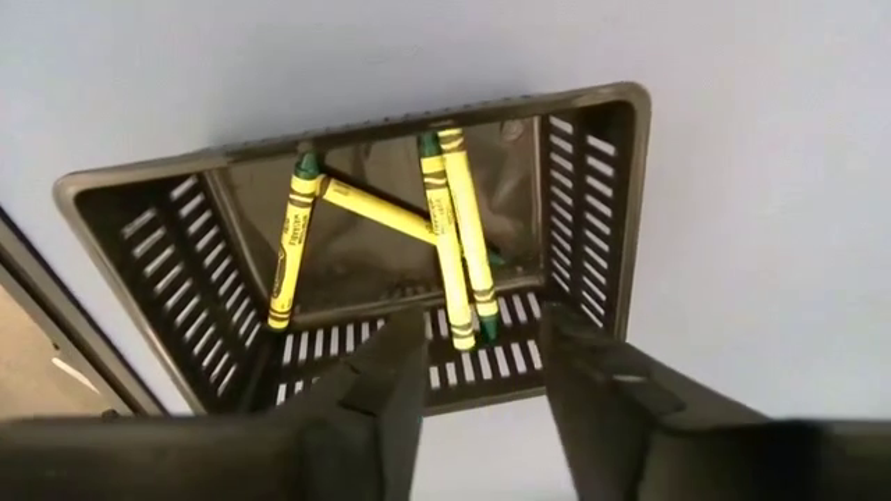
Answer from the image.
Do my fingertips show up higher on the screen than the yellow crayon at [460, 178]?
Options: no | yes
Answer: no
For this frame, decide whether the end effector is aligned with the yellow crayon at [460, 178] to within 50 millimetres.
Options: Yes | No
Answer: Yes
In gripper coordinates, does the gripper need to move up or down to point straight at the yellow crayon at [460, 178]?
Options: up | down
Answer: up
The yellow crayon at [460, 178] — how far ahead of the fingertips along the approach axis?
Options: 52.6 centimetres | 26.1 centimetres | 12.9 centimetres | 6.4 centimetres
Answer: 6.4 centimetres
